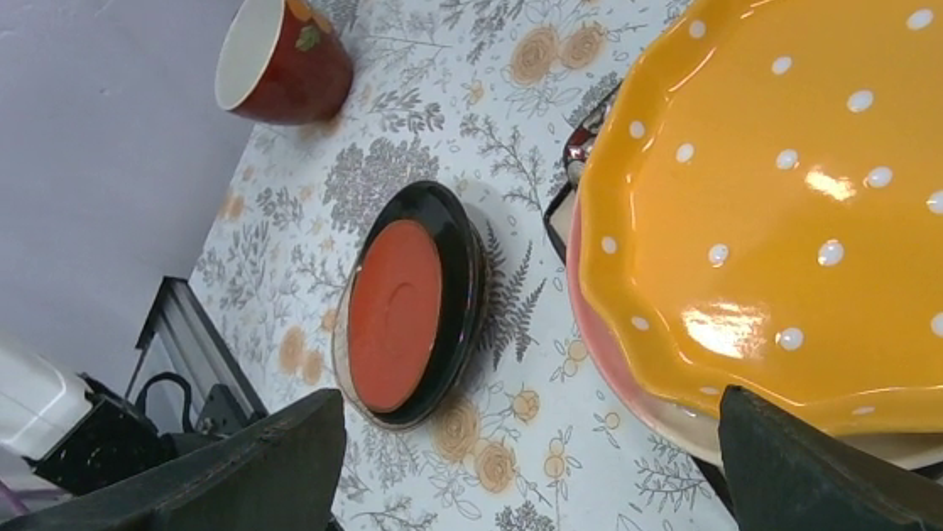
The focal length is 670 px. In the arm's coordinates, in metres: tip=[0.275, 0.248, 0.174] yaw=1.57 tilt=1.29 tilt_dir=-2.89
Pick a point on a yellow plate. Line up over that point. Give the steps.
Yellow plate: at (832, 208)
Going straight down, the gripper lands at: (796, 463)
Gap right in the image ≈ 0.042 m
Gap up in the image ≈ 0.075 m
Image right, in the arm's axes = (cos(yaw), sin(yaw)) = (cos(1.57), sin(1.57)) = (0.001, 1.000)
Image up, in the arm's axes = (-sin(yaw), cos(yaw)) = (-1.000, 0.001)
Move = gap right × image right + gap up × image up = 0.042 × (0.001, 1.000) + 0.075 × (-1.000, 0.001) = (-0.075, 0.042) m
New position = tip + move = (0.275, 0.248) + (-0.075, 0.042) = (0.200, 0.290) m
Length of the move = √((-0.075)² + 0.042²) = 0.086 m
Lined up before moving (within 0.02 m)? 0.086 ≥ 0.02, so no
